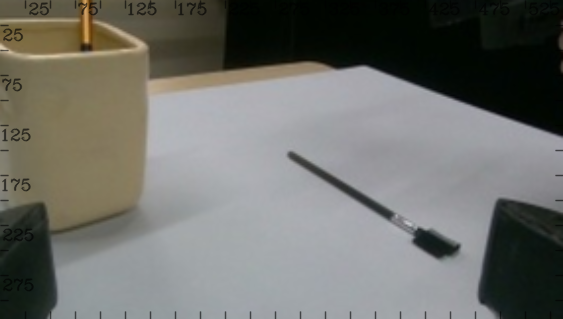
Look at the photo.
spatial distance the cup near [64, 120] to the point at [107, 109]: 25 millimetres.
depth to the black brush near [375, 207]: 362 millimetres.
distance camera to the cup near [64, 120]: 233 millimetres.
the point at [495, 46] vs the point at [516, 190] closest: The point at [495, 46].
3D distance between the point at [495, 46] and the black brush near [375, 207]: 137 millimetres.
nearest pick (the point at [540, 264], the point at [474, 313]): The point at [540, 264].
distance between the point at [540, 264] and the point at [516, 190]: 400 millimetres.
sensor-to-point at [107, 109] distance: 249 millimetres.
